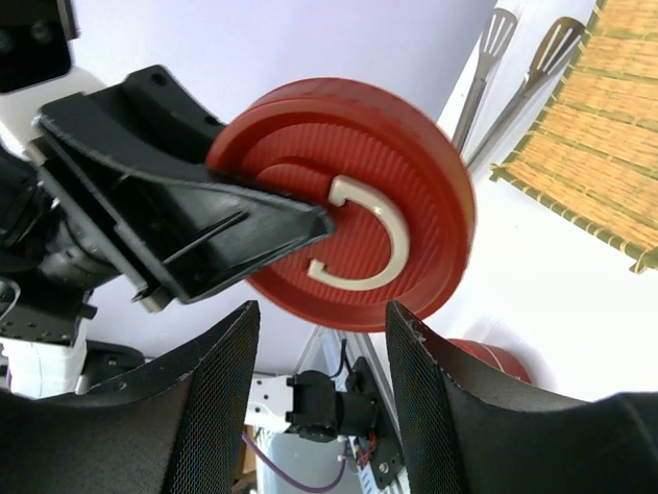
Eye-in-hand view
distance pixel column 180, row 179 and pixel column 393, row 468
(a) 11.2 inches
(b) 38.2 inches
(c) 6.1 inches
(d) 20.7 inches
(d) 20.7 inches
How much distance separates the camera from pixel column 86, row 83?
(a) 4.3 inches
(b) 7.7 inches
(b) 7.7 inches
Pixel column 180, row 179 — depth?
(a) 3.2 inches
(b) 1.6 inches
(c) 6.3 inches
(d) 0.8 inches
(c) 6.3 inches
distance from camera to pixel column 622, row 437?
(a) 6.2 inches
(b) 1.4 inches
(c) 2.9 inches
(d) 13.2 inches
(b) 1.4 inches
how far is pixel column 601, row 77 from pixel column 86, row 83 in real life
(a) 28.6 inches
(b) 10.3 inches
(c) 17.2 inches
(c) 17.2 inches
